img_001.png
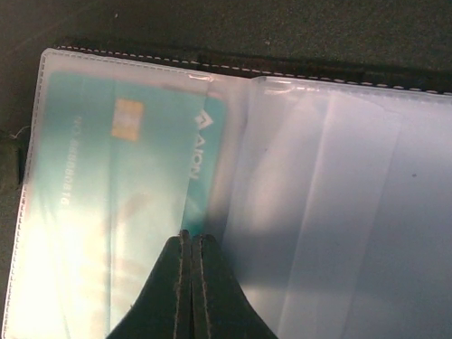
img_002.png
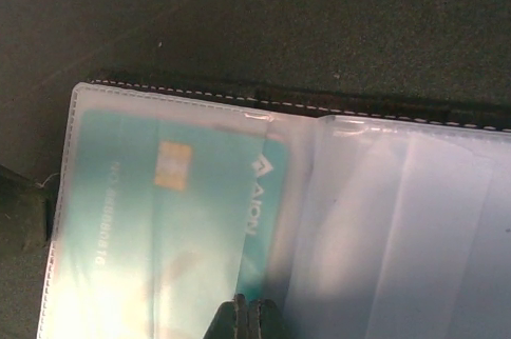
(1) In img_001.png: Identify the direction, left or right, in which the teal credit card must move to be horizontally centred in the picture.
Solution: right
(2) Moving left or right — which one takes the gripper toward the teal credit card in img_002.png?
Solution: left
